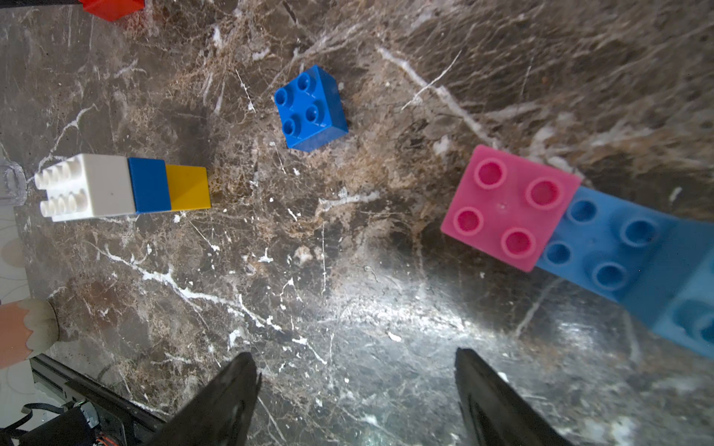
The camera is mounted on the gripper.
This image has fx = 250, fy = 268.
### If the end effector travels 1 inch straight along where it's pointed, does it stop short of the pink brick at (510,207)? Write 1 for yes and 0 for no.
0

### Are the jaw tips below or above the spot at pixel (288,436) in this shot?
Above.

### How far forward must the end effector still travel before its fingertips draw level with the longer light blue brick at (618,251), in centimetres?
1.2 centimetres.

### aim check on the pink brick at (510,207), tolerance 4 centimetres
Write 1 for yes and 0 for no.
0

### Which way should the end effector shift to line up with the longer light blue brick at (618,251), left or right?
Right.

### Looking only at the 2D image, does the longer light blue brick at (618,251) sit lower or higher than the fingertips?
Higher.

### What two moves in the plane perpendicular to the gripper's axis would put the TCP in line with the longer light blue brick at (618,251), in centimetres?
Right 9.1 centimetres; up 4.0 centimetres.

